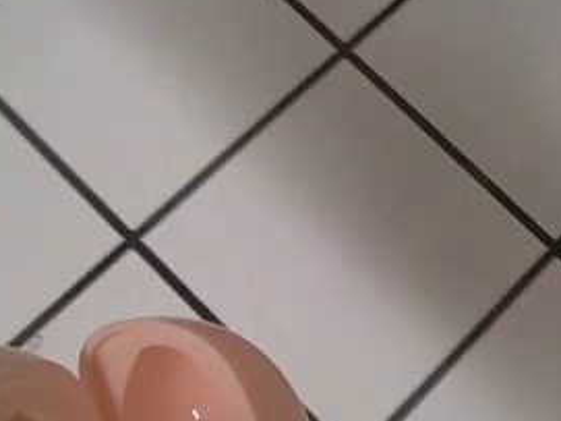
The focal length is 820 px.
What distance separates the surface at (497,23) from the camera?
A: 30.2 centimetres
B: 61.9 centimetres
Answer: A: 30.2 centimetres
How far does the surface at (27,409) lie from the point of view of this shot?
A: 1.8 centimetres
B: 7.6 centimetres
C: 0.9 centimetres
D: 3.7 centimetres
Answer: B: 7.6 centimetres
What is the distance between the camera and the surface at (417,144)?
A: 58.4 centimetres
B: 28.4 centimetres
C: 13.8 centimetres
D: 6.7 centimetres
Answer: B: 28.4 centimetres
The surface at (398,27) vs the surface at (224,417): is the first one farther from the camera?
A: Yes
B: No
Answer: A: Yes
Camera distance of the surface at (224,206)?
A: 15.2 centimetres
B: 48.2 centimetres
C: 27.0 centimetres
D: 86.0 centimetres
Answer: C: 27.0 centimetres
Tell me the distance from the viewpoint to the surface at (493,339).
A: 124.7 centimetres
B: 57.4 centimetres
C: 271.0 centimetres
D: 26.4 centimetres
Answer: D: 26.4 centimetres
